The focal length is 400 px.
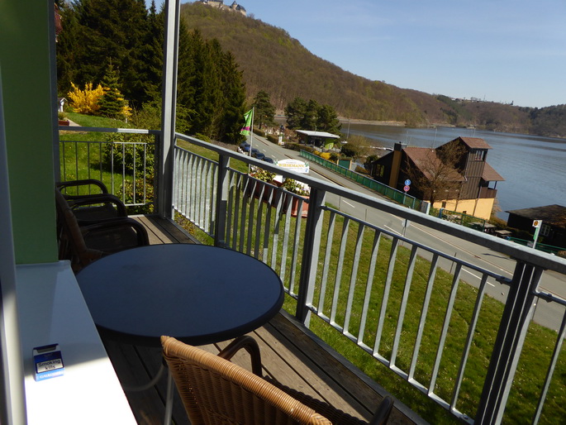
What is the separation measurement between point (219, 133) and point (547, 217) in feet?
133

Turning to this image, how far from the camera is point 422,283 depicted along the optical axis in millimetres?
13461

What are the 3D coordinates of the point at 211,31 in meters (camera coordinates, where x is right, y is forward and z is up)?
(-12.88, 72.50, 32.88)

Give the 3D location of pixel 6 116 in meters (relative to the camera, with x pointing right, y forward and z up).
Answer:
(-0.80, 1.15, 0.27)

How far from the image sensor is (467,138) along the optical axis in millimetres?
54625

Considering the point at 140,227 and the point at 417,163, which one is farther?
the point at 417,163

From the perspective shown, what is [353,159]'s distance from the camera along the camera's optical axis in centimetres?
7700

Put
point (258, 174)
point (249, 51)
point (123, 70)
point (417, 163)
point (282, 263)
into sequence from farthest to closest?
point (249, 51) → point (417, 163) → point (123, 70) → point (258, 174) → point (282, 263)

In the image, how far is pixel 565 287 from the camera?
26.8 m

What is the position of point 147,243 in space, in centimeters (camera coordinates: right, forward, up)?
(-81, 239, -19)

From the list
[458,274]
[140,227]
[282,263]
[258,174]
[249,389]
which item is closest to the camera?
[249,389]

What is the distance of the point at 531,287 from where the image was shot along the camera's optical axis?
146 centimetres

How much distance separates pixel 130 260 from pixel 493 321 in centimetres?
1052

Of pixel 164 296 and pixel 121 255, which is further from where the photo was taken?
pixel 121 255

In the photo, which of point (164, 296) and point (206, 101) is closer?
point (164, 296)

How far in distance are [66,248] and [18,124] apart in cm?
131

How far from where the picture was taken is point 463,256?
31.9 m

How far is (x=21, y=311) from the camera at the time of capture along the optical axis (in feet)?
3.41

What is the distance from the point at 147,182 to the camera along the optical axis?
9.35 meters

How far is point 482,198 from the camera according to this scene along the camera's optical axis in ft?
184

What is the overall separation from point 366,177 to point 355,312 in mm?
55483

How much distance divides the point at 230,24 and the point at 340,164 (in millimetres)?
36017

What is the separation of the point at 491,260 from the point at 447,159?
24.2m
